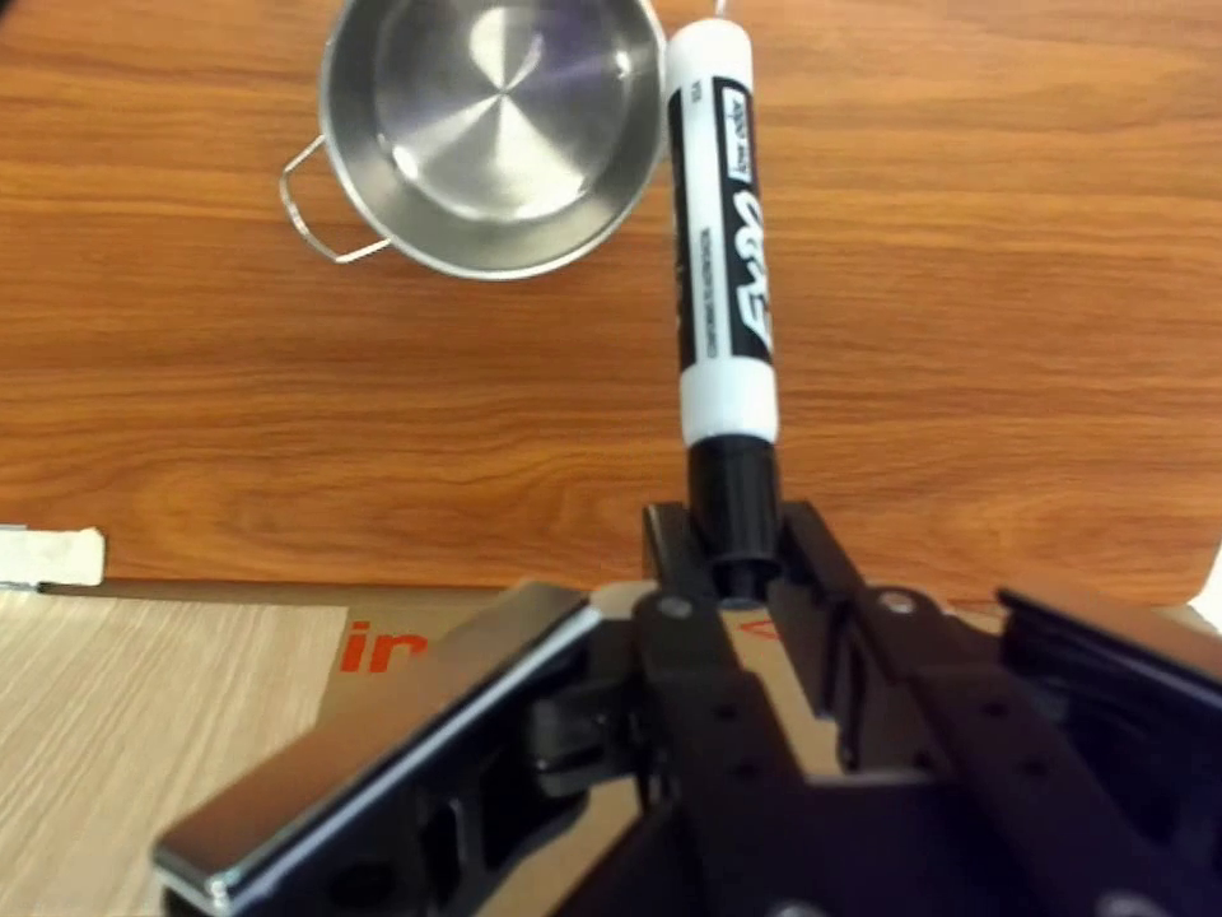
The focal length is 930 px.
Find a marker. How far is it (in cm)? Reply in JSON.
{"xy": [724, 320], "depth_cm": 16.9}
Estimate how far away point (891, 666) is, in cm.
10.9
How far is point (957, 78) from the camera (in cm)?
32.3
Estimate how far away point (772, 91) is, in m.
0.323
